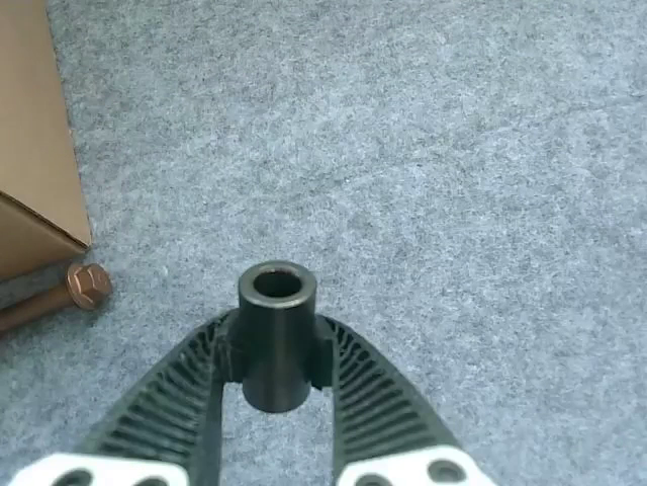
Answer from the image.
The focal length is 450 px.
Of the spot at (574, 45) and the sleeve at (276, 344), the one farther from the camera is the spot at (574, 45).
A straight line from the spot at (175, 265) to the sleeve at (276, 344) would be 4.2 inches long.
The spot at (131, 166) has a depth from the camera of 8.6 inches.
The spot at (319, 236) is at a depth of 7.8 inches.
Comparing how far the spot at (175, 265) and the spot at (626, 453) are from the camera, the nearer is the spot at (626, 453).
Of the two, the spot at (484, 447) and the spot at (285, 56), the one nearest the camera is the spot at (484, 447).
